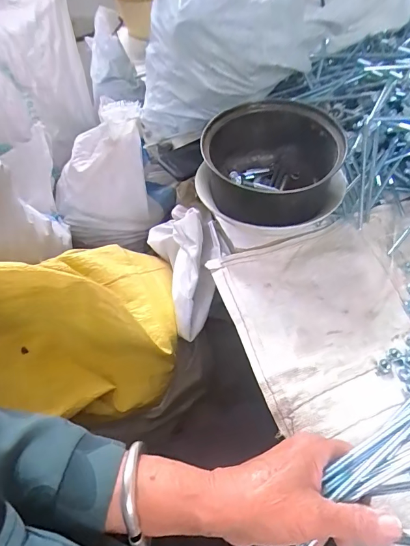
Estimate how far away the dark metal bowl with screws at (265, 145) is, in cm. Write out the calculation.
Endpoints: (200, 147), (347, 147)
Actual span: about 19.1 cm
Apparent span = 347 - 200 = 147 px
Focal length: about 380 px
Depth = focal length * actual span / apparent span = 380 * 19.1 / 147 = 49.4 cm
